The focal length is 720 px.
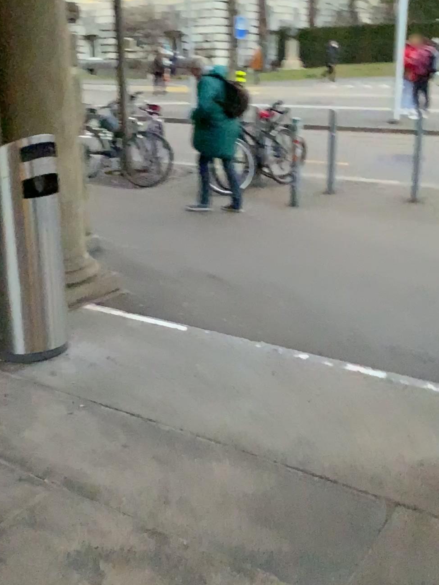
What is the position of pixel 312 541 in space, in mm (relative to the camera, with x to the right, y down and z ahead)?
(269, 717, 2113)

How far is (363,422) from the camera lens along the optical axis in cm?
278

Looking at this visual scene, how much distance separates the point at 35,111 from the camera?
12.5 ft

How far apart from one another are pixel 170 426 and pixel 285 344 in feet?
4.38

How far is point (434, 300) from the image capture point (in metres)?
4.60

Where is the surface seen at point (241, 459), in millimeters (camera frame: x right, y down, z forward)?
(77, 584, 2535)

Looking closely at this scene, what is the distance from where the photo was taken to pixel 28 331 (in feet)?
11.0

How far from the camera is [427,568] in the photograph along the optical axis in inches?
78.8

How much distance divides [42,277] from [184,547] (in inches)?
64.9

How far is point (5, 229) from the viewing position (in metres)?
3.19

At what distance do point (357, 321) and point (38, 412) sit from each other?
210 centimetres

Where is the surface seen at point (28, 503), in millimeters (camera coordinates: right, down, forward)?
(-609, 674, 2290)

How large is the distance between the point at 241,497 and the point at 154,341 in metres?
1.37

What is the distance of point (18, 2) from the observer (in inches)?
143

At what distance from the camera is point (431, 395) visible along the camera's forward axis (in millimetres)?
3014

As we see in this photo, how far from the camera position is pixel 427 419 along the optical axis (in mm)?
2814
